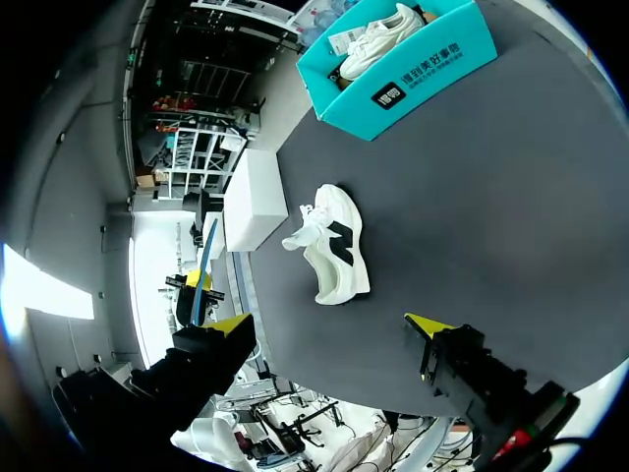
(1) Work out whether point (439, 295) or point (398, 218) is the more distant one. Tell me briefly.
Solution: That's point (398, 218).
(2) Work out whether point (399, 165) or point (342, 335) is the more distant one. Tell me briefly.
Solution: That's point (342, 335).
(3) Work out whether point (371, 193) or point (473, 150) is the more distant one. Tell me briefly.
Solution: That's point (371, 193).
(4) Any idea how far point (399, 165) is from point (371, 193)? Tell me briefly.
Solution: It's about 3.6 in.
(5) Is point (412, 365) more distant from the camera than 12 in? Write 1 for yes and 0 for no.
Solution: 1
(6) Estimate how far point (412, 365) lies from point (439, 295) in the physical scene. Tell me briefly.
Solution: 7.1 in or so.
